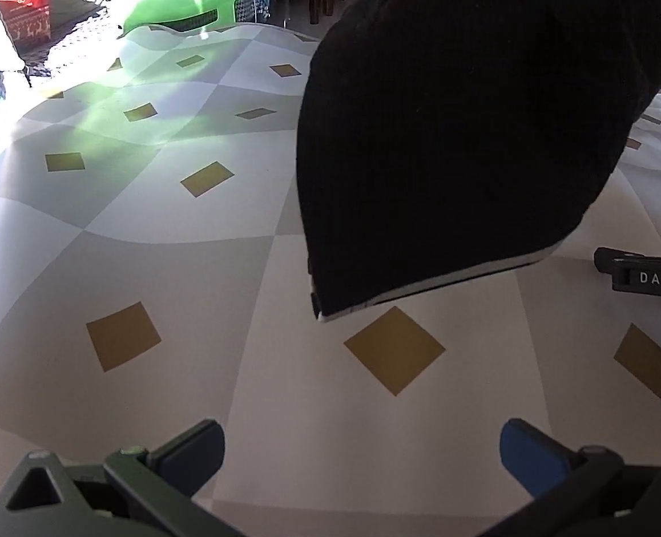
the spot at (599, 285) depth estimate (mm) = 269
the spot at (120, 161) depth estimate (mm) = 420
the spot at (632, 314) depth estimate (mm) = 248
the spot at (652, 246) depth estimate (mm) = 301
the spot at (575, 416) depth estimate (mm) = 196
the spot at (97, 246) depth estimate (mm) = 308
